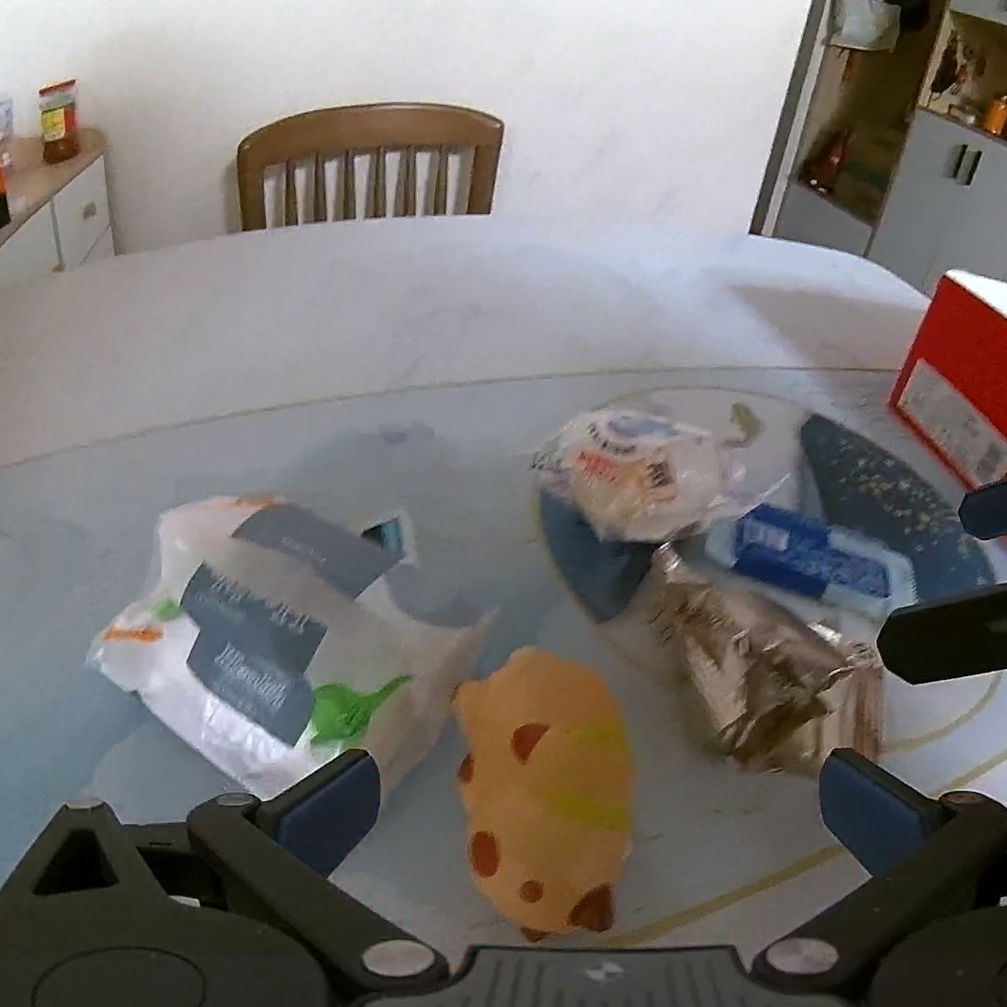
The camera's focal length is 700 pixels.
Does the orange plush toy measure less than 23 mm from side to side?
No
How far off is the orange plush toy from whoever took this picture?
~171 mm
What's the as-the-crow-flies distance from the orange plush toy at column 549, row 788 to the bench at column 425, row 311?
~364 mm
